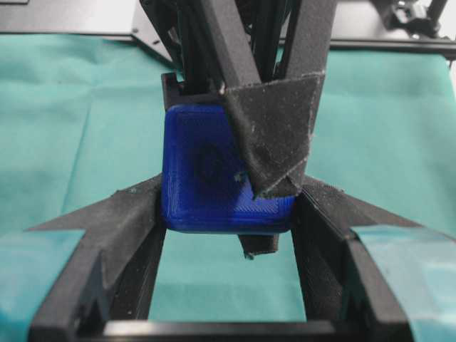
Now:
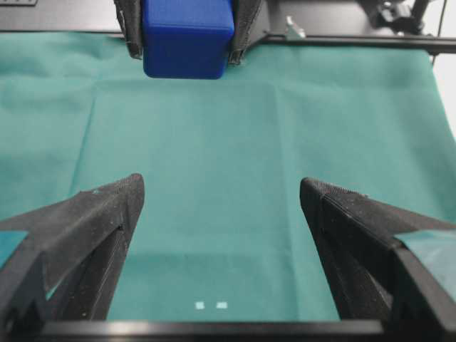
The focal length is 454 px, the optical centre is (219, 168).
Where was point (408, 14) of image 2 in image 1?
[424, 15]
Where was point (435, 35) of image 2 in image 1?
[452, 38]
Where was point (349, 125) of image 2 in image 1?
[361, 138]
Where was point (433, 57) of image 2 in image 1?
[450, 62]
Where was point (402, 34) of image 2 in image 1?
[418, 37]
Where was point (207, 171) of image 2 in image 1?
hidden
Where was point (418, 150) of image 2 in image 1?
[435, 167]
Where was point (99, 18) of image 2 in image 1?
[96, 19]
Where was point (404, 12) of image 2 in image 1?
[419, 13]
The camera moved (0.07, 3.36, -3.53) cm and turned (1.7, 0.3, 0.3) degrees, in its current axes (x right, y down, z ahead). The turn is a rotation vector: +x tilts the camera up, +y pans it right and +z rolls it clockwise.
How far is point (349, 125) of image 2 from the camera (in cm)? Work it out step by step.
Match in image 1: (361, 138)
Lens distortion: small
Corrected for the turn = (361, 138) rotated by (-1.7, -0.3, -0.3) degrees = (358, 151)
Parallax in y = 151 − 125 = 26 px
Pixels from centre = 151 − 168 = -17 px
Depth = (focal length × move down − pixels from centre × move ahead) / parallax = (454 × 3.36 − (-17) × (-3.53)) / 26 = (1525.44 − 60.01) / 26 = 1465.43 / 26 = 56.4 cm
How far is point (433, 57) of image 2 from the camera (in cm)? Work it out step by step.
Match in image 1: (450, 62)
Lens distortion: small
Corrected for the turn = (450, 62) rotated by (-1.7, -0.3, -0.3) degrees = (445, 75)
Parallax in y = 75 − 57 = 18 px
Pixels from centre = 75 − 168 = -93 px
Depth = (focal length × move down − pixels from centre × move ahead) / parallax = (454 × 3.36 − (-93) × (-3.53)) / 18 = (1525.44 − 328.29) / 18 = 1197.15 / 18 = 66.5 cm
